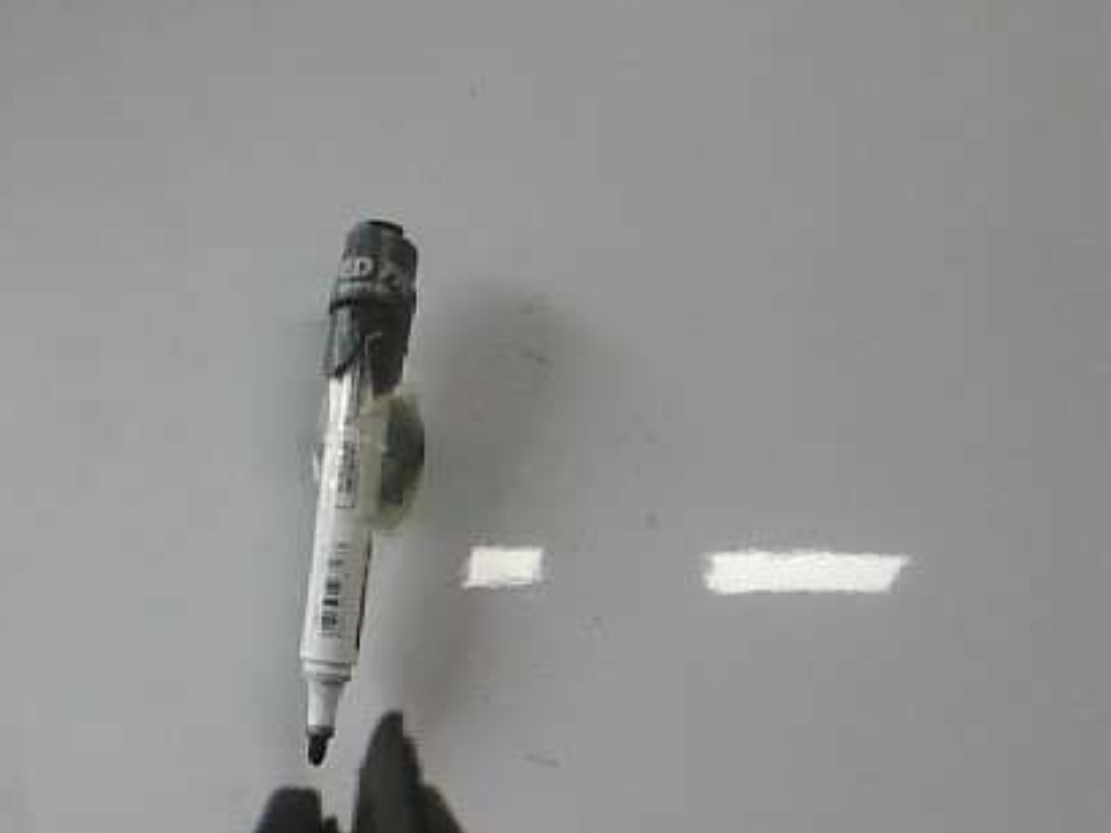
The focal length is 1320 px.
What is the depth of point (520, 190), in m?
0.357
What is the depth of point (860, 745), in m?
0.341
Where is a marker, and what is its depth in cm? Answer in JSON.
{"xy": [352, 474], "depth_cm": 32.1}
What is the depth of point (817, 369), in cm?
35.0
